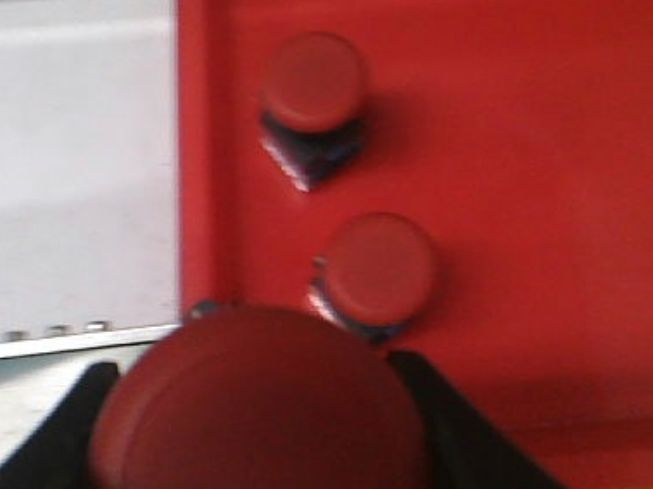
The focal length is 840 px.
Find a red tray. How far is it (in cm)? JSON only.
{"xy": [589, 82], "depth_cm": 37.1}
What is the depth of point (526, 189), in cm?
35.7
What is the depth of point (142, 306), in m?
0.351
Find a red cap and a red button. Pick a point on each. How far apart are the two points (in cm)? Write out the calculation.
Red cap: at (313, 88), depth ≈ 29.6 cm
Red button: at (259, 469), depth ≈ 8.4 cm
Offset across the image ≈ 6.6 cm
Depth offset = 29.6 − 8.4 = 21.2 cm
Total distance = √(offset across the image² + depth offset²) = √(6.6² + 21.2²) = 22.2 cm
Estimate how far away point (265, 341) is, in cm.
9.0
